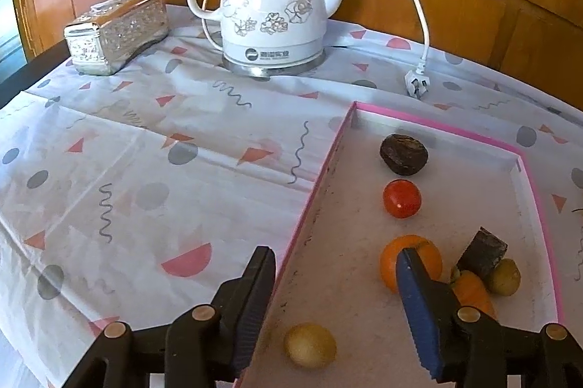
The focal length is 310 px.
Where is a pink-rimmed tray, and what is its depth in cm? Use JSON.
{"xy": [522, 173], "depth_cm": 26.3}
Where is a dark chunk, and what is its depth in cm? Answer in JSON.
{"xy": [482, 251], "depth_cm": 18.1}
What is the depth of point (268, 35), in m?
0.344
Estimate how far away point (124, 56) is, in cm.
39.1
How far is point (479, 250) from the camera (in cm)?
18.2
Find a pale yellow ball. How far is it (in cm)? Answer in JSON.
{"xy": [310, 345], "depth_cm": 13.8}
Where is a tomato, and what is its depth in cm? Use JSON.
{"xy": [401, 199], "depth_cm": 22.1}
